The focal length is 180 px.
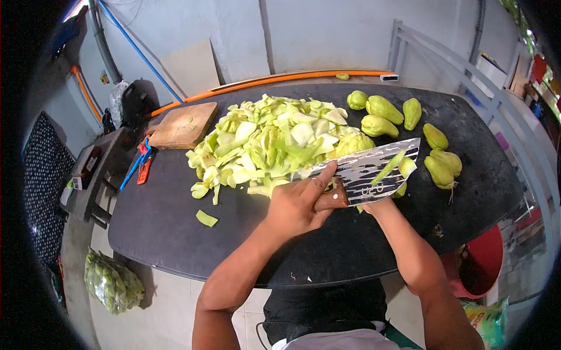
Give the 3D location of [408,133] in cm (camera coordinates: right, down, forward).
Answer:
(38.8, -11.3, 53.6)

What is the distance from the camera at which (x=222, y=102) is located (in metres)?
0.732

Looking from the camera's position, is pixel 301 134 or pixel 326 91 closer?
pixel 301 134

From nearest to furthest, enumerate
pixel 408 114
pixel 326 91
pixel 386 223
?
1. pixel 386 223
2. pixel 408 114
3. pixel 326 91

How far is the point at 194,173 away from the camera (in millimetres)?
479

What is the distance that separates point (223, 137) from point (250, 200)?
8.60 inches

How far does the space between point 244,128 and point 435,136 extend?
61.0 centimetres

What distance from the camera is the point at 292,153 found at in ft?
1.475

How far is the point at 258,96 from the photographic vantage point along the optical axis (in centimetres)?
71.9

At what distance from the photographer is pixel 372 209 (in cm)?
31.7

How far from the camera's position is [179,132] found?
0.572 meters

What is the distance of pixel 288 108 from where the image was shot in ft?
1.638

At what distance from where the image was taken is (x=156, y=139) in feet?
1.850

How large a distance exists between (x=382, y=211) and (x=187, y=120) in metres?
0.728

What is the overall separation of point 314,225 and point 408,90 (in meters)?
0.832

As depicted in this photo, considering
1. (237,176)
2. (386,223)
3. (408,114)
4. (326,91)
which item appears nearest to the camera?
(386,223)

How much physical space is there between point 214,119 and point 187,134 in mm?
134

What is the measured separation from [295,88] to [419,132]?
1.814ft

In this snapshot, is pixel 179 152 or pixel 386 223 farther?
pixel 179 152

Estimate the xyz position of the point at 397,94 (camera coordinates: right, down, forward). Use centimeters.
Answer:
(45.8, -32.9, 68.6)

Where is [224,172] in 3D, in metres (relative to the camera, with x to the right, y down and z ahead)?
(-0.196, 0.020, 0.452)

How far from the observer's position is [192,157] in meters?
0.477
